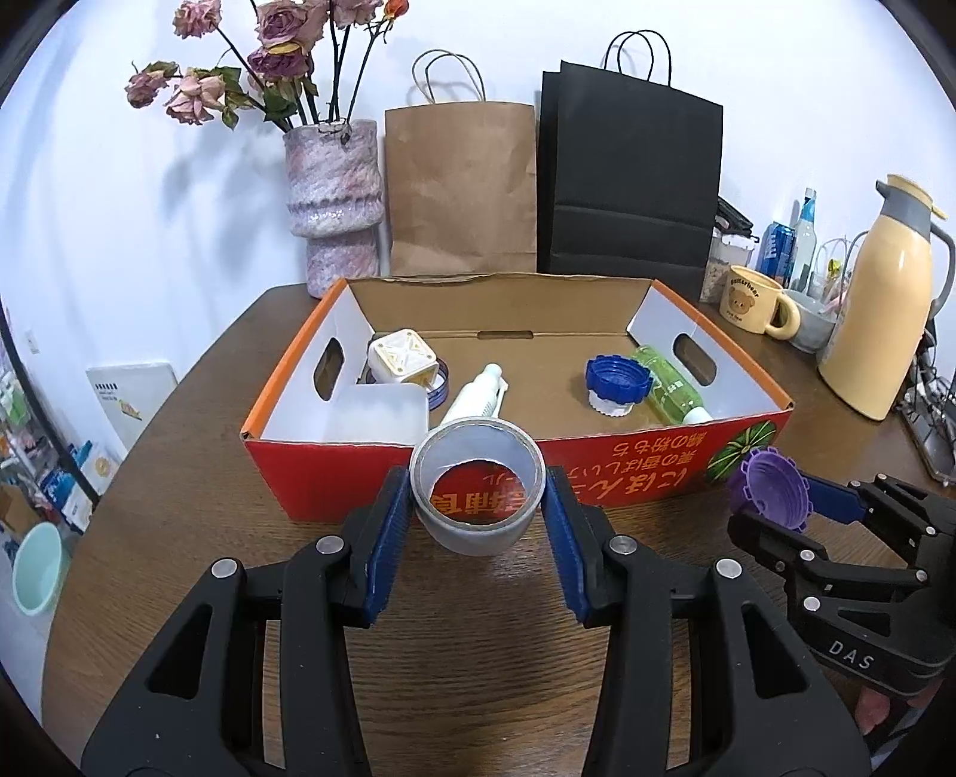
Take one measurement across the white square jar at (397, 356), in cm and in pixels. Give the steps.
Real span ≈ 5.4 cm
Opposite edges: (368, 350), (437, 365)
Apparent span = √((437 − 368)² + (365 − 350)²) = 71 px
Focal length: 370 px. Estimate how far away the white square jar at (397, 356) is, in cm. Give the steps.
Distance = focal length × real span / apparent span = 370 × 5.4 / 71 = 28.1 cm
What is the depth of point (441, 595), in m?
0.16
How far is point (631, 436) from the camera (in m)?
0.16
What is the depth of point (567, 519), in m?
0.09
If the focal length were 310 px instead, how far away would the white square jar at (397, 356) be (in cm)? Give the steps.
Distance = focal length × real span / apparent span = 310 × 5.4 / 71 = 23.6 cm
